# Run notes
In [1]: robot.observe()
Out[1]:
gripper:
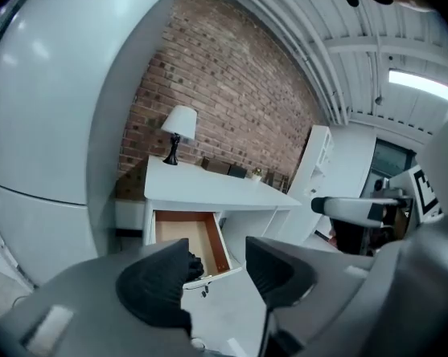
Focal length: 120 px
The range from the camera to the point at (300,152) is 190.6 cm.
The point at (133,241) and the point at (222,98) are 145.6 cm apart.
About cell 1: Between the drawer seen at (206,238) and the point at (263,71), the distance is 157.5 cm.
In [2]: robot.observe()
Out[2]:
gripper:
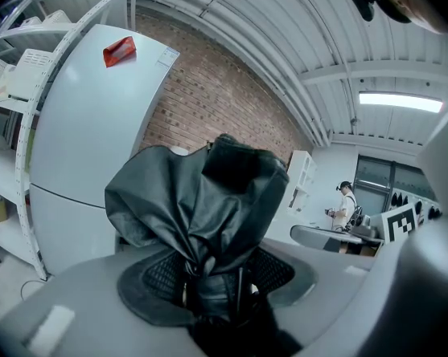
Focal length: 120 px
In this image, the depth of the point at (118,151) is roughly 41.2 cm.
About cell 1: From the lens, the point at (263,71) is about 100.4 cm away.
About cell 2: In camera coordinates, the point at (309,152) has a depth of 283.7 cm.
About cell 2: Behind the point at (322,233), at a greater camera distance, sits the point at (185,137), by 103.1 cm.
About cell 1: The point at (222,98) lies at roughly 91.4 cm from the camera.
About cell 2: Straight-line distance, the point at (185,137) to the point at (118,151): 79.6 cm.
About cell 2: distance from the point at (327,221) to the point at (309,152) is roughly 177.5 cm
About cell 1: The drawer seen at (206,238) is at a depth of 57.8 cm.
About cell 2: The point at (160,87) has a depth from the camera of 49.9 cm.
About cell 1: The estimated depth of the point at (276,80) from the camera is 112.4 cm.
